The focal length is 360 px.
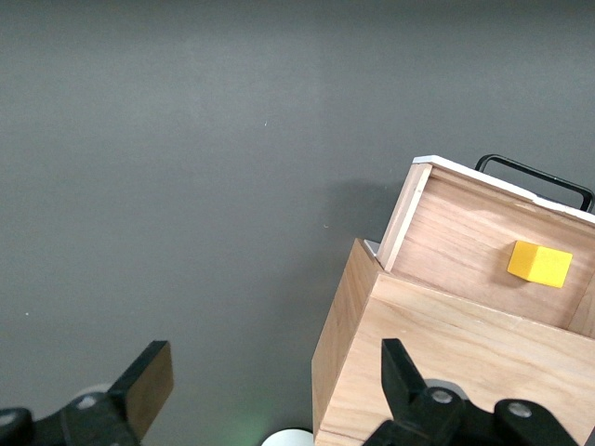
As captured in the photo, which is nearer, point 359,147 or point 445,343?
point 445,343

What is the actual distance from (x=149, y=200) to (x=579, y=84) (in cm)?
75.7

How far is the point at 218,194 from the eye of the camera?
0.64 meters

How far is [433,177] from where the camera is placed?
504 mm

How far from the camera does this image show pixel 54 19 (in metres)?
0.59

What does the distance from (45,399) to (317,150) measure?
2.410ft

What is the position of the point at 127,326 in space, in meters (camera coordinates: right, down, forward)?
(-0.332, 0.192, 0.689)

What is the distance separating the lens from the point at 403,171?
0.62m

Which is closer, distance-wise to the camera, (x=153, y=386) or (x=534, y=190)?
(x=153, y=386)

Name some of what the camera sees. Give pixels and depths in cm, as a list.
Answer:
- block [540, 263]: 47.3 cm
- drawer [464, 242]: 51.9 cm
- box [446, 353]: 45.4 cm

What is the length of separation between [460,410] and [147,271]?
65.7cm

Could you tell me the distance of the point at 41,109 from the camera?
2.019 ft

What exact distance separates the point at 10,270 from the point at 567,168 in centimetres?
102.6

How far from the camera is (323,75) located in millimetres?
596

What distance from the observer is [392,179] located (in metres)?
0.63

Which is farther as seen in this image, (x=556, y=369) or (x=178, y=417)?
(x=178, y=417)

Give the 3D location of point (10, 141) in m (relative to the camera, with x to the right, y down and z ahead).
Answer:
(-0.508, -0.150, 0.627)

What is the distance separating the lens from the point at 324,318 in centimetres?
67.8
